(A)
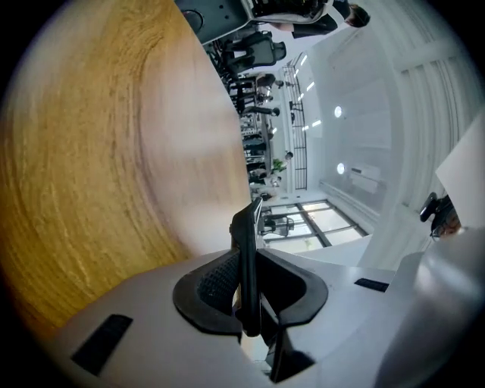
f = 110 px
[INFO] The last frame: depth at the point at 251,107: 1.96 metres
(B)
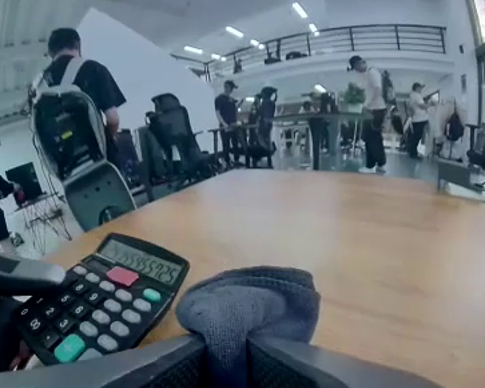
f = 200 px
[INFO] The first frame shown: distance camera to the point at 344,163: 4.53 metres
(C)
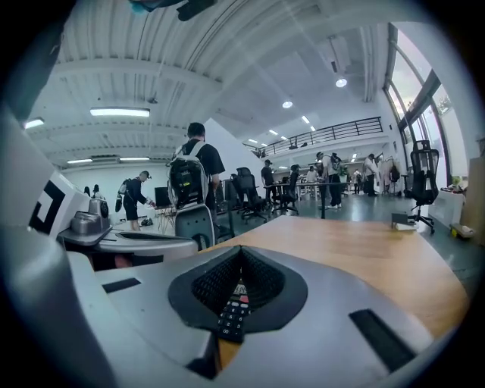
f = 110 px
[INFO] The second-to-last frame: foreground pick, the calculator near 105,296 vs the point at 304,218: the calculator near 105,296
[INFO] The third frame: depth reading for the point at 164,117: 2.18 metres
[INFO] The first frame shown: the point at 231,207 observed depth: 0.33 metres
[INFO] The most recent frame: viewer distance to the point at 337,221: 0.66 metres
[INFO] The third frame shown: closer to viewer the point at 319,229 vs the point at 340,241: the point at 340,241
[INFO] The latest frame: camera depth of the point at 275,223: 0.85 metres
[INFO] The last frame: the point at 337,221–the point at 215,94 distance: 2.46 metres
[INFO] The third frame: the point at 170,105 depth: 1.84 metres
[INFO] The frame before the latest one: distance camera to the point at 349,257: 0.26 metres
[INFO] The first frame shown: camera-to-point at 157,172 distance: 0.08 metres
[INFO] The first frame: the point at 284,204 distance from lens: 5.98 metres
